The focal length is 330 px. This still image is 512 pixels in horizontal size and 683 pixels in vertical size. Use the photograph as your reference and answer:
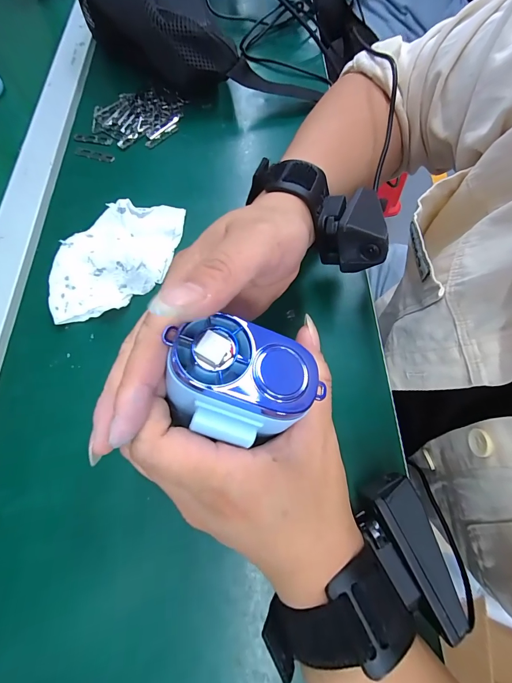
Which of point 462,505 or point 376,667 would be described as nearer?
point 376,667

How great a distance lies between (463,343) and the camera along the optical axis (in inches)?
7.92

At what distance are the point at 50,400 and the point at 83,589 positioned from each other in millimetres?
118

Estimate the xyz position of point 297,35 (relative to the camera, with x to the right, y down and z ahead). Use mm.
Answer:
(56, -413, 377)

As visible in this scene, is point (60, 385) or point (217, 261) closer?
point (217, 261)

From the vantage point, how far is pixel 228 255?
13.6 centimetres

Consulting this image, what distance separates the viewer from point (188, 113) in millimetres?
335

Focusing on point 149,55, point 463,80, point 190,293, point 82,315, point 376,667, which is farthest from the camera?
point 149,55

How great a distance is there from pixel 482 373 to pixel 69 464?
10.73 inches

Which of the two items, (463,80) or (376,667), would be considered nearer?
(376,667)

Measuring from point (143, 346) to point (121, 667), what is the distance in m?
0.190

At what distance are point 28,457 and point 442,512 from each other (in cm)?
31.0

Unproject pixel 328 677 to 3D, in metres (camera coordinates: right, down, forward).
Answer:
(0.031, 0.136, 0.163)

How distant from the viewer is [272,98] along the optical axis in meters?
0.332

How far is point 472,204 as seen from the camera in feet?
0.678

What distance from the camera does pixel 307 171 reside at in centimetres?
19.1

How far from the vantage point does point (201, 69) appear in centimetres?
29.4

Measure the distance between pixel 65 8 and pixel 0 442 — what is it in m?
0.615

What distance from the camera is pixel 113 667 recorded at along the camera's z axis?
0.703 ft

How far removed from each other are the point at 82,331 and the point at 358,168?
10.16 inches

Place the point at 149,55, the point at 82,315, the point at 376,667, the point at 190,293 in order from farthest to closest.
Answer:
the point at 149,55 → the point at 82,315 → the point at 376,667 → the point at 190,293

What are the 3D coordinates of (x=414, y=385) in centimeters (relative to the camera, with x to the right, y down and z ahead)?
(11.2, 2.7, 23.9)

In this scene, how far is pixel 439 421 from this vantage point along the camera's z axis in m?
0.247
